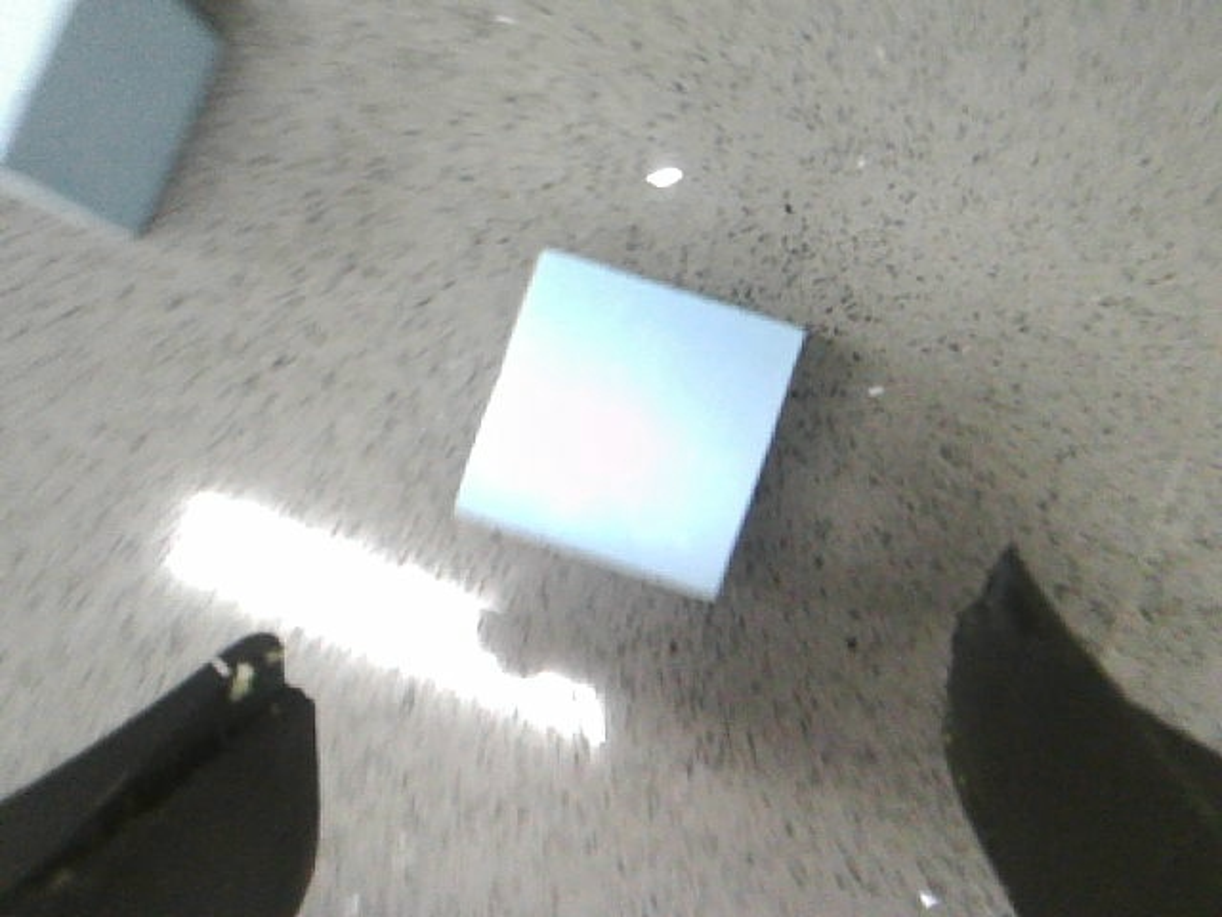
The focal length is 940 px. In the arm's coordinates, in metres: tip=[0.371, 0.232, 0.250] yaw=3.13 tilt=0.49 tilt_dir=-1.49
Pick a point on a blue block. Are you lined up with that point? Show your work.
Blue block: at (625, 430)
Where the gripper would land: (653, 620)
Error right in the image ≈ -0.002 m
Error up in the image ≈ 0.042 m
Image right, in the arm's axes = (cos(yaw), sin(yaw)) = (cos(3.13), sin(3.13)) = (-1.000, 0.012)
Image up, in the arm's axes = (-sin(yaw), cos(yaw)) = (-0.012, -1.000)
Move = error right × image right + error up × image up = -0.002 × (-1.000, 0.012) + 0.042 × (-0.012, -1.000) = (0.001, -0.042) m
New position = tip + move = (0.371, 0.232) + (0.001, -0.042) = (0.372, 0.190) m
Length of the move = √(0.001² + (-0.042)²) = 0.042 m
Lined up (within 0.02 m)? 0.042 ≥ 0.02, so no
